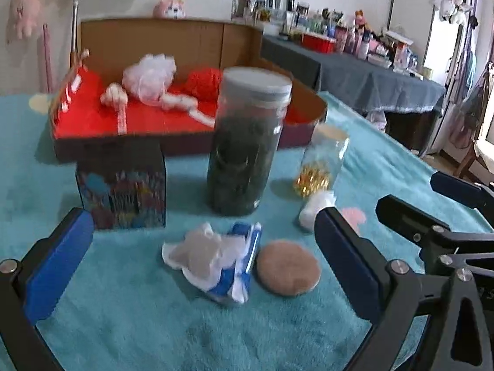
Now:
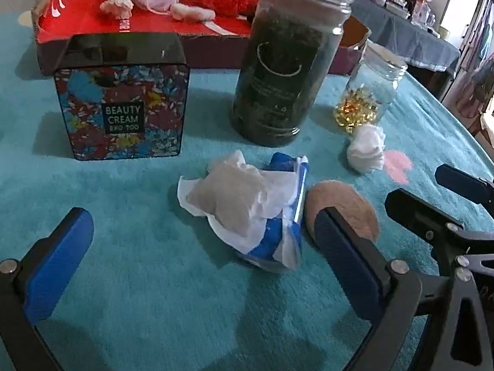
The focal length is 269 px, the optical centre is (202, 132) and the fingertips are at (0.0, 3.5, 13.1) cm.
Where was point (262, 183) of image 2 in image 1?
[220, 245]
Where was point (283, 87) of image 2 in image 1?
[237, 176]
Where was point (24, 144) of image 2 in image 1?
[49, 218]
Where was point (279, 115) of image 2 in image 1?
[238, 194]
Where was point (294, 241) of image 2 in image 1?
[242, 284]
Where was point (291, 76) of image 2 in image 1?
[242, 167]
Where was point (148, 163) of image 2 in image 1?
[142, 232]
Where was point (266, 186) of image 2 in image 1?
[222, 246]
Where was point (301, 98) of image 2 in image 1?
[253, 182]
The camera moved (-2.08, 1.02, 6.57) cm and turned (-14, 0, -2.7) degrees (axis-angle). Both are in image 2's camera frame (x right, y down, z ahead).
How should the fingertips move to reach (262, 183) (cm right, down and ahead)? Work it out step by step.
Match in image 1: (220, 245)
Lens distortion: small
With the camera's turn undone = (220, 245) rotated by (14, 0, 2.7) degrees = (215, 174)
Disparity in x = 215 - 262 = -47 px
Pixels from centre = 215 - 202 = 13 px
Depth = (focal length · move right - pixels from centre · move ahead) / disparity = (269 · (-2.08) - 13 · 6.57) / (-47) = (-559.52 - 85.41) / (-47) = -644.93 / (-47) = 13.7 cm
Right of the camera = (x - centre x) · depth / focal length = (262 - 202) · 13.7 / 269 = 3.1 cm
Down from the camera = (y - centre y) · depth / focal length = (183 - 132) · 13.7 / 269 = 2.6 cm
From the fingertips = (right, down, depth) - fingertips = (3.1, 2.6, 13.7) - (0.0, 3.5, 13.1) = (3.1, -0.9, 0.6) cm
If I closed now, would that point be between the fingertips? maybe
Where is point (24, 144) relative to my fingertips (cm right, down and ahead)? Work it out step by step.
Match in image 1: (49, 218)
Lens distortion: significant, but it mostly cancels in the depth
With the camera's turn undone = (49, 218) rotated by (14, 0, 2.7) degrees = (53, 143)
Disparity in x = 53 - 24 = 29 px
Pixels from centre = 53 - 202 = -149 px
Depth = (focal length · move right - pixels from centre · move ahead) / disparity = (269 · (-2.08) - (-149) · 6.57) / 29 = (-559.52 - (-978.93)) / 29 = 419.41 / 29 = 14.5 cm
Right of the camera ≈ -11.5 cm
Down from the camera ≈ 0.8 cm
From the fingertips = (right, down, depth) - fingertips = (-11.5, 0.8, 14.5) - (0.0, 3.5, 13.1) = (-11.5, -2.7, 1.4) cm
If I closed now, would that point be between the fingertips? no
